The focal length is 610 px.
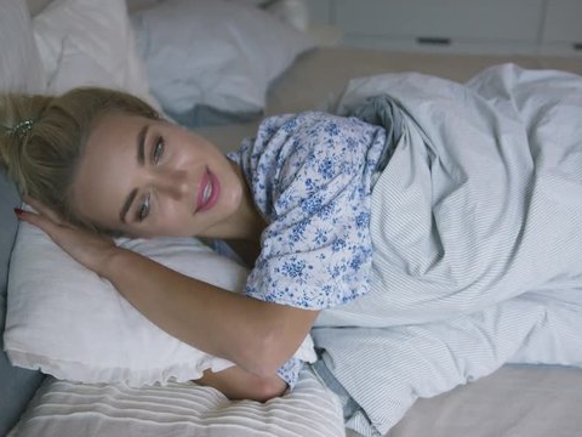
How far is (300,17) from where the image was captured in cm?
235

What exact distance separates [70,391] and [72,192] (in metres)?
0.31

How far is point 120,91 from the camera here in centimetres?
114

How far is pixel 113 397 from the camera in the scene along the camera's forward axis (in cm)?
82

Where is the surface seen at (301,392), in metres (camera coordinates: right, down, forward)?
(0.02, 0.25, 0.89)

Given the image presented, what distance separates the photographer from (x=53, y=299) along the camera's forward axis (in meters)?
0.82

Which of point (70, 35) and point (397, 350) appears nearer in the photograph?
point (397, 350)

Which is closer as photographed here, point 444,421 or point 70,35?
point 444,421

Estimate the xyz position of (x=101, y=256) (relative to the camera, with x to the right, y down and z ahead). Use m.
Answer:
(-0.28, 0.06, 0.92)

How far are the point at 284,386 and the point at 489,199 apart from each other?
41cm

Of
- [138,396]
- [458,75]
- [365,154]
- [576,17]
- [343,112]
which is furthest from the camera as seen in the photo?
[576,17]

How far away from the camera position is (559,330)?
3.02ft

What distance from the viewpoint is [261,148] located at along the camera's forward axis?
1.07 meters

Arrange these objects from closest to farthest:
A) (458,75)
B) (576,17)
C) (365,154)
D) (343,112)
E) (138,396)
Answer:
(138,396) < (365,154) < (343,112) < (458,75) < (576,17)

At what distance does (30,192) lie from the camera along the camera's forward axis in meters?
0.98

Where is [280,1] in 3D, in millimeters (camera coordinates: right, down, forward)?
(-39, -838, 2371)

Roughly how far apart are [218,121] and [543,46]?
2.22 m

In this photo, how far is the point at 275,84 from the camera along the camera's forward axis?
6.30 ft

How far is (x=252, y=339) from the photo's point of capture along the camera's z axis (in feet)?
2.70

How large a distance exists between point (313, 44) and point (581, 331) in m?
1.51

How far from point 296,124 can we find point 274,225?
0.23 meters

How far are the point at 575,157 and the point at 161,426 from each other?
27.4 inches

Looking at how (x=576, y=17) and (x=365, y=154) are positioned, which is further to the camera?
(x=576, y=17)
